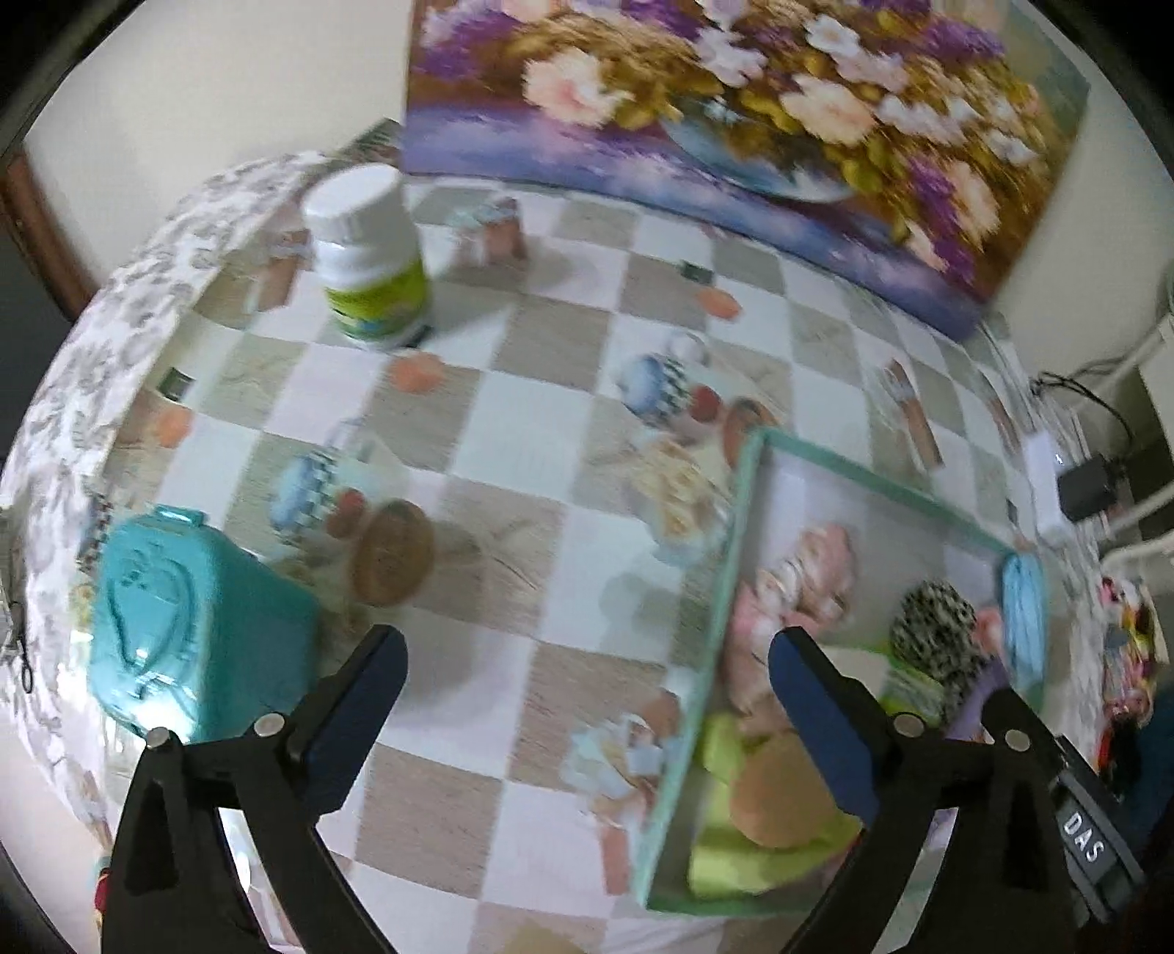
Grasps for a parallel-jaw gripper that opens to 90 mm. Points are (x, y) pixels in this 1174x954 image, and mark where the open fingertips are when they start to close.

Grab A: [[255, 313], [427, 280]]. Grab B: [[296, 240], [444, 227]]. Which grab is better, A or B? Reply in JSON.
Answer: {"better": "B", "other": "misses"}

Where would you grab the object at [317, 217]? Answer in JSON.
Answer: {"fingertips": [[296, 264], [431, 213]]}

